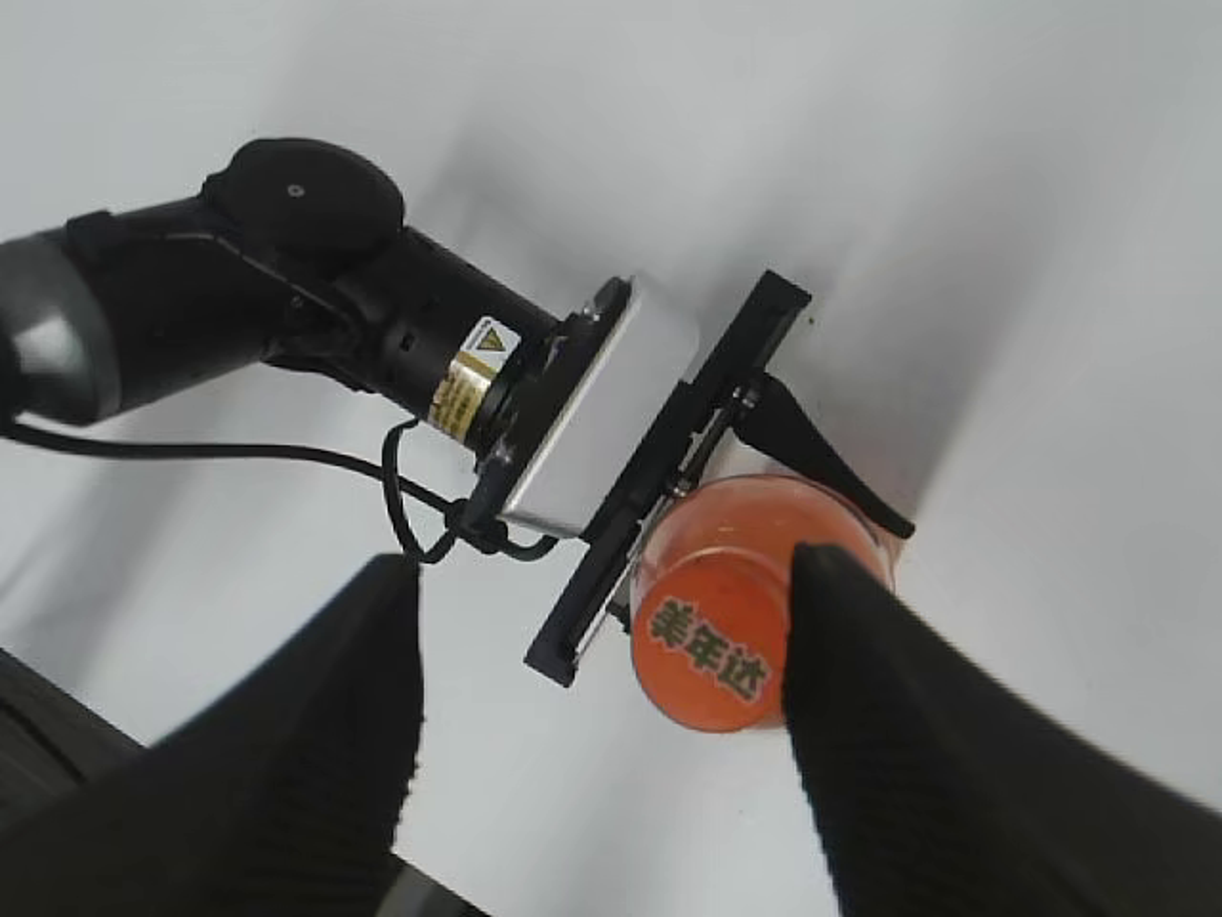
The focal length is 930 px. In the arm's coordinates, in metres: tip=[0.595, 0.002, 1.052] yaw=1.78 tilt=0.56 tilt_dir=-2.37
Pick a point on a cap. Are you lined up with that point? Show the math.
Cap: at (716, 640)
Where the gripper would land: (721, 557)
Gap right in the image ≈ -0.002 m
Gap up in the image ≈ -0.018 m
Image right, in the arm's axes = (cos(yaw), sin(yaw)) = (cos(1.78), sin(1.78)) = (-0.208, 0.978)
Image up, in the arm's axes = (-sin(yaw), cos(yaw)) = (-0.978, -0.208)
Move = gap right · image right + gap up · image up = -0.002 · (-0.208, 0.978) + (-0.018) · (-0.978, -0.208) = (0.018, 0.002) m
Target = tip + move = (0.595, 0.002) + (0.018, 0.002) = (0.613, 0.004) m
Length of the move = √(0.018² + 0.002²) = 0.018 m
Lined up (within 0.02 m)? 0.018 < 0.02, so yes
